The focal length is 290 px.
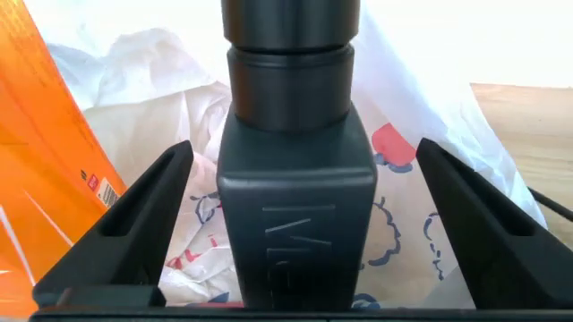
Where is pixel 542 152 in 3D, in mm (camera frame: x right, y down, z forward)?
(190, -7, 215)

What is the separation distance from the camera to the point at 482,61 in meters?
0.329

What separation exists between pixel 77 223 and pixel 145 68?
0.109 meters

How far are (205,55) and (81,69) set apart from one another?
73 millimetres

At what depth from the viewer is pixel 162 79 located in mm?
191

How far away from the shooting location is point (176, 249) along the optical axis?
152 mm

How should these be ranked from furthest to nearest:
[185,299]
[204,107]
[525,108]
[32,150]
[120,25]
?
[525,108], [204,107], [120,25], [185,299], [32,150]

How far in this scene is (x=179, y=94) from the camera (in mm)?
214

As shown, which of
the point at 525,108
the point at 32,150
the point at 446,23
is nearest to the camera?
the point at 32,150

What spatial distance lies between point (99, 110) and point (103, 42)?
43 mm

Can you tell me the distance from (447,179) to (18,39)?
0.479 ft

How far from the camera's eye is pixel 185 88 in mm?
200

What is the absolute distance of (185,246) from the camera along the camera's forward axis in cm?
15.3

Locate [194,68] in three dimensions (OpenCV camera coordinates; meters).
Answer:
(-0.059, -0.060, 0.189)

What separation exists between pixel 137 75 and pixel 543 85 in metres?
0.376

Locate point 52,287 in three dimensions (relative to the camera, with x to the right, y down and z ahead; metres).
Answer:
(-0.050, 0.027, 0.062)

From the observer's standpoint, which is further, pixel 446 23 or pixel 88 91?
pixel 446 23

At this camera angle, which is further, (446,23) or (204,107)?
(446,23)

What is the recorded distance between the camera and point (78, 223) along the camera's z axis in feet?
0.379

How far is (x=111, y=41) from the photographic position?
17.1 cm

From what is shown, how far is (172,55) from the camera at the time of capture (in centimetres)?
18.2

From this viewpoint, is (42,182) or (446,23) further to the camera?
(446,23)

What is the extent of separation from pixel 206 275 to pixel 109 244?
0.256 ft
